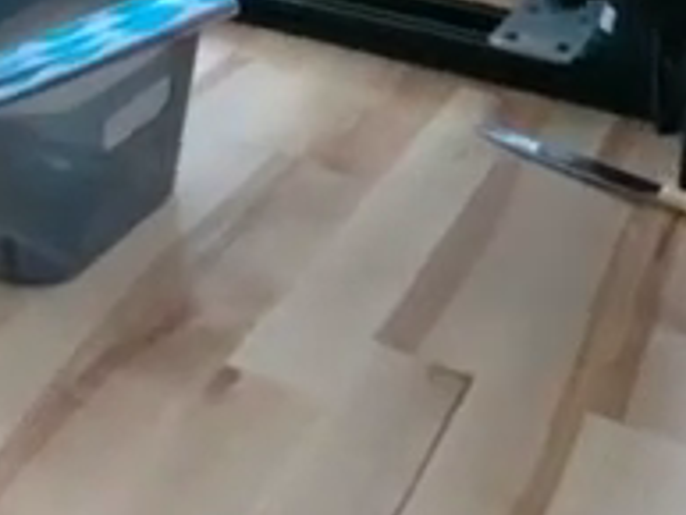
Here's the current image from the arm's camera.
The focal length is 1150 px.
Given pixel (222,420) and pixel (175,232), return the one closer to the camera.
1. pixel (175,232)
2. pixel (222,420)
=> 2
Give the depth of pixel (12,186) relative to the camera.
1. 72.9cm
2. 45.3cm
=> 2
Pixel (417,310) is how far from the camera?
1. 92.1cm
2. 172.5cm
3. 49.1cm
=> 3
I'm checking: pixel (97,293) further than 20cm from the camera?
1. Yes
2. No
=> 1
Identify whichever of pixel (684,221) and pixel (129,19) lies farther from the camera.
1. pixel (129,19)
2. pixel (684,221)
=> 2
